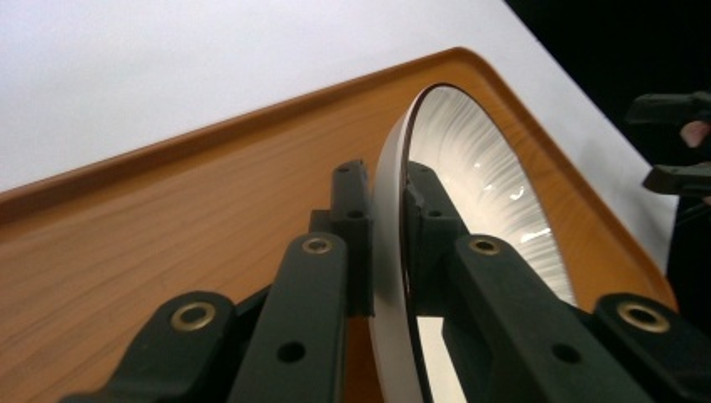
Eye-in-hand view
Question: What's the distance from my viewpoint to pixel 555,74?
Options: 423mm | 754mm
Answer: 423mm

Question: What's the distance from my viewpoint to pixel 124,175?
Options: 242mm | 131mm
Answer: 131mm

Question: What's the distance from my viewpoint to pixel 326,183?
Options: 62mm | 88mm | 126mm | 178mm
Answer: 178mm

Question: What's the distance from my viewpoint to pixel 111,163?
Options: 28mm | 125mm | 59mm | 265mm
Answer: 125mm

